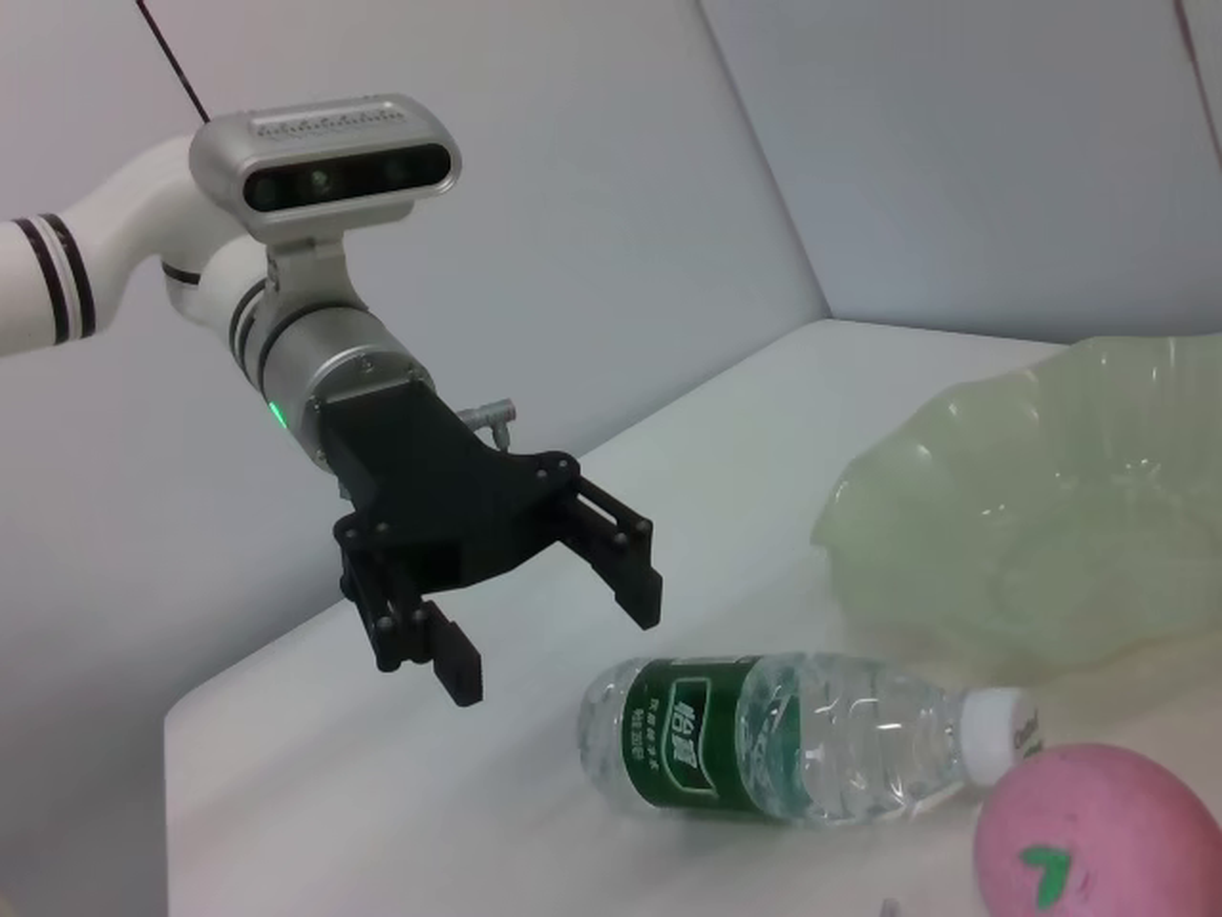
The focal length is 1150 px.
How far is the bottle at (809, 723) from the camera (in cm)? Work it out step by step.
Actual span ≈ 6.1 cm
Endpoints: (803, 823), (814, 653)
Span in pixels = √((814 - 803)² + (823 - 653)²) = 170 px
Depth = focal length · actual span / span in pixels = 1150 · 6.1 / 170 = 41.3 cm
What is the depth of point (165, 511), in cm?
84.1
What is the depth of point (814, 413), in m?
0.799
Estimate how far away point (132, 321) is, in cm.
80.7
